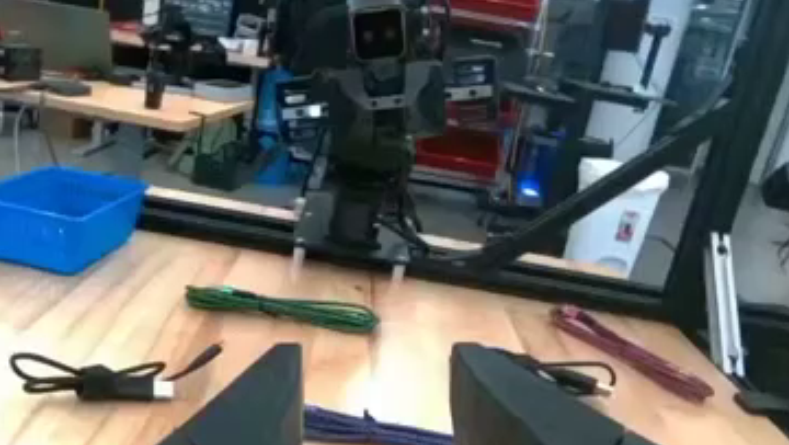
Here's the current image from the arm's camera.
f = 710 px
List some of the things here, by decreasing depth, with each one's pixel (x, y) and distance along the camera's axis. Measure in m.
- dark red braided cable: [579, 323], 0.686 m
- green braided cable: [338, 316], 0.610 m
- black cable: [97, 382], 0.440 m

